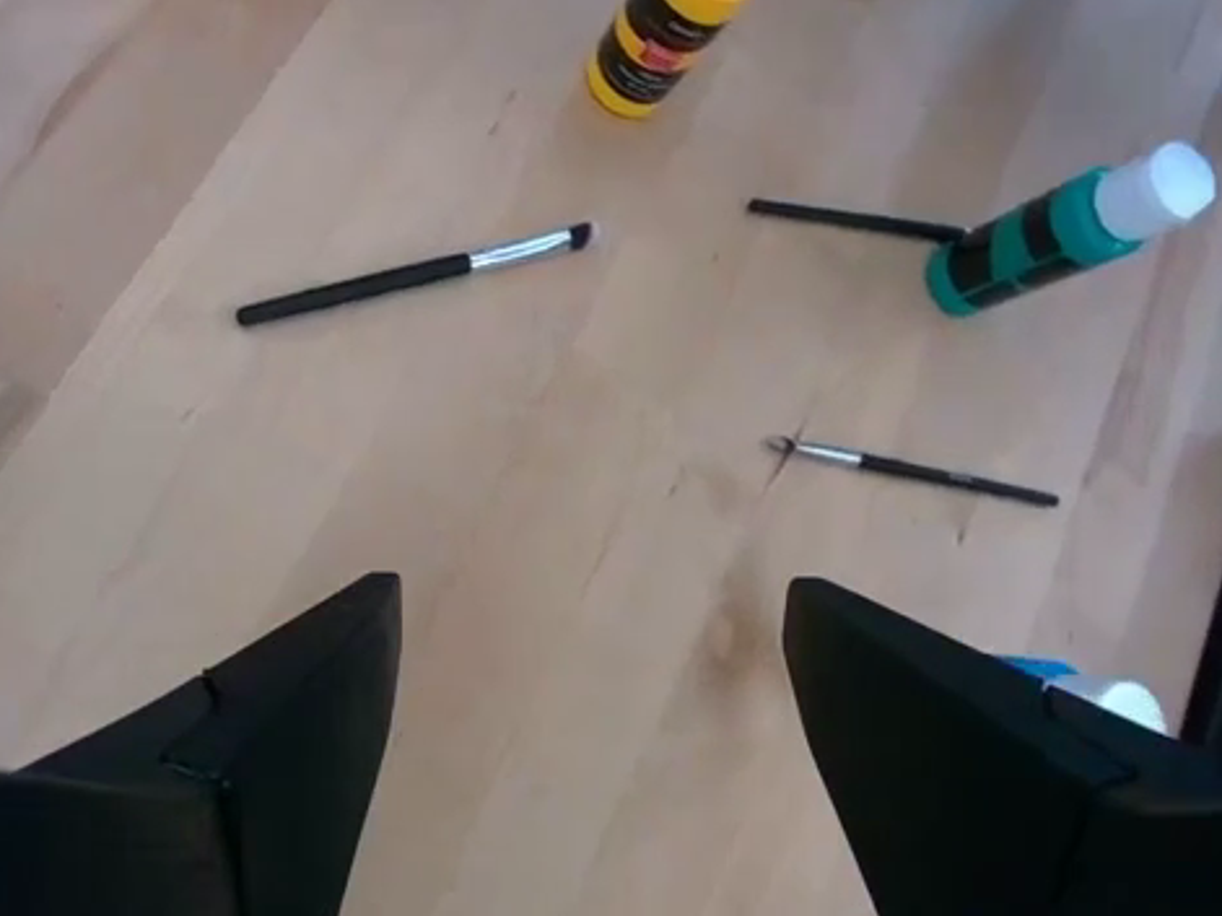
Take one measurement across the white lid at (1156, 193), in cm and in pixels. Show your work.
Actual size: about 2.5 cm
Edges: (1139, 160), (1173, 227)
Apparent size = sqrt((1173 - 1139)^2 + (227 - 160)^2) = 75 px
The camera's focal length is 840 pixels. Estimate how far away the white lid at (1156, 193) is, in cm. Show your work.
Depth = focal length * actual size / apparent size = 840 * 2.5 / 75 = 28.0 cm
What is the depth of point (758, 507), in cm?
32.9
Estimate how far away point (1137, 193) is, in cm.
27.8
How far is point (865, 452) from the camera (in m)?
0.346
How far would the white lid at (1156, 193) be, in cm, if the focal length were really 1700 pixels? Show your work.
Depth = focal length * actual size / apparent size = 1700 * 2.5 / 75 = 56.7 cm
